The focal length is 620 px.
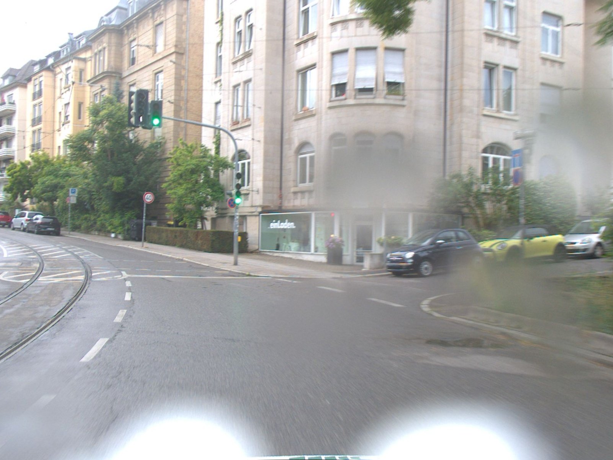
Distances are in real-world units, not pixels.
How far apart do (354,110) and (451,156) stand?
17.4 ft

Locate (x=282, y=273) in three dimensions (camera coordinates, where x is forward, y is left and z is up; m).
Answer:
(22.84, 0.87, -1.53)

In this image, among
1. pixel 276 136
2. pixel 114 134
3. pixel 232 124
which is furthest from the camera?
pixel 114 134

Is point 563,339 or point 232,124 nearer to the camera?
point 563,339

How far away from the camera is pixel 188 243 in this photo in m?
34.2

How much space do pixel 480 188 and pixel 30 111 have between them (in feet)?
210

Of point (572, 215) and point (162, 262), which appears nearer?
point (162, 262)

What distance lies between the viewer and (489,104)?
110ft

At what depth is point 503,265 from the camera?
2214 centimetres

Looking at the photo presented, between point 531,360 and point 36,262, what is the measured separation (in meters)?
21.1

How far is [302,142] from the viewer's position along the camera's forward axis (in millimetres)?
31556

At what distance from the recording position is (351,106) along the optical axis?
1106 inches

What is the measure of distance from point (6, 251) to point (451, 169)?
71.1 feet

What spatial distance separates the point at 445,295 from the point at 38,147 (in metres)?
64.6

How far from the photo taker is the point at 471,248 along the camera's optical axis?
20982 mm

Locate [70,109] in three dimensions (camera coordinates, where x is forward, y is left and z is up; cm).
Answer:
(6278, 2396, 1163)

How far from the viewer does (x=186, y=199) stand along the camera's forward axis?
116 feet

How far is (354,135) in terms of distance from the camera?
28098mm

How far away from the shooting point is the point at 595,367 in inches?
282

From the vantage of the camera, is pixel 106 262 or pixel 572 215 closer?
pixel 106 262

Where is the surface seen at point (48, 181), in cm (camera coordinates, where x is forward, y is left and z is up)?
(5528, 2309, 415)

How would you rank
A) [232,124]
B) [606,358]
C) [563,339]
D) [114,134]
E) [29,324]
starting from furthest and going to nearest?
[114,134]
[232,124]
[29,324]
[563,339]
[606,358]

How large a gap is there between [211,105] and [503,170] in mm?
19385
